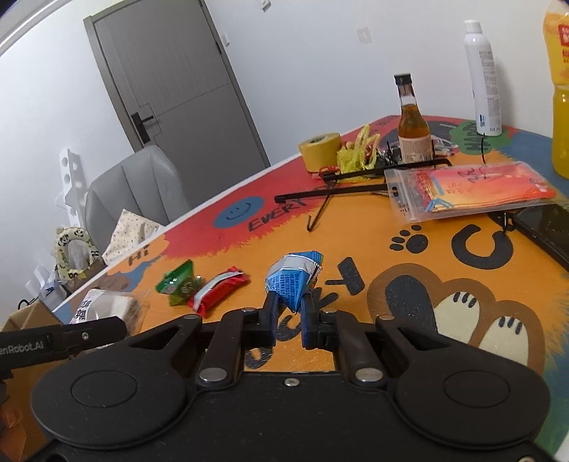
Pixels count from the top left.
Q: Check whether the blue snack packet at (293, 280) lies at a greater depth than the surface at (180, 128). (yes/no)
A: no
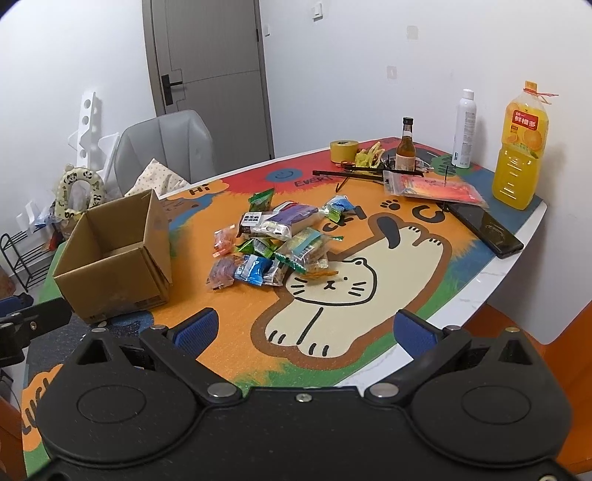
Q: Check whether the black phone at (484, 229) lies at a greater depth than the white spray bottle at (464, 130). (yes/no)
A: no
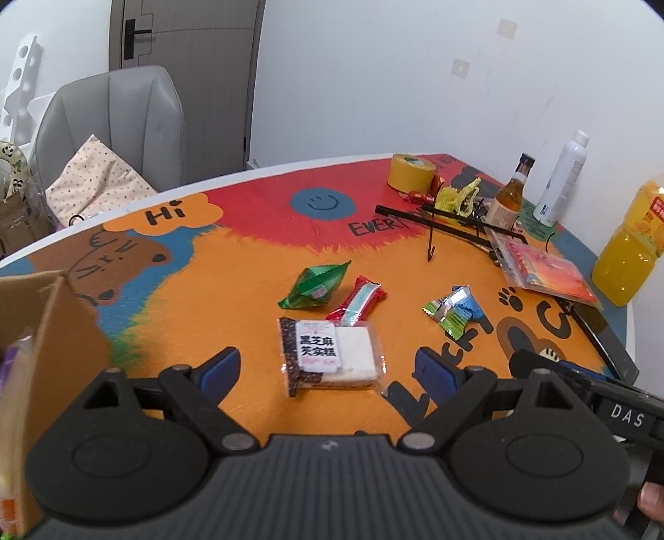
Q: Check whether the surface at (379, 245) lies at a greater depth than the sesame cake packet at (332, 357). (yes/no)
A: yes
